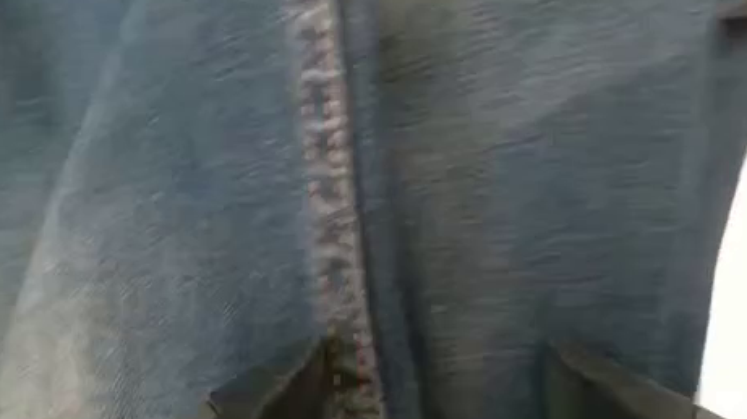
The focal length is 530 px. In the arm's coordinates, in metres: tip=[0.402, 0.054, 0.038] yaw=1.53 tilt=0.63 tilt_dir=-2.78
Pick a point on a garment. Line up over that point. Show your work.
Garment: pixel (93, 219)
Going straight down, the gripper lands at: (430, 359)
Gap right in the picture ≈ -0.080 m
Gap up in the picture ≈ 0.034 m
Picture right, in the arm's axes = (cos(yaw), sin(yaw)) = (cos(1.53), sin(1.53)) = (0.041, 0.999)
Picture up, in the arm's axes = (-sin(yaw), cos(yaw)) = (-0.999, 0.041)
Move = gap right * picture right + gap up * picture up = -0.080 * (0.041, 0.999) + 0.034 * (-0.999, 0.041) = (-0.037, -0.079) m
Target = tip + move = (0.402, 0.054) + (-0.037, -0.079) = (0.365, -0.025) m
Distance to move = sqrt((-0.037)^2 + (-0.079)^2) = 0.087 m
Lined up to begin with (within 0.02 m)? 0.087 >= 0.02, so no
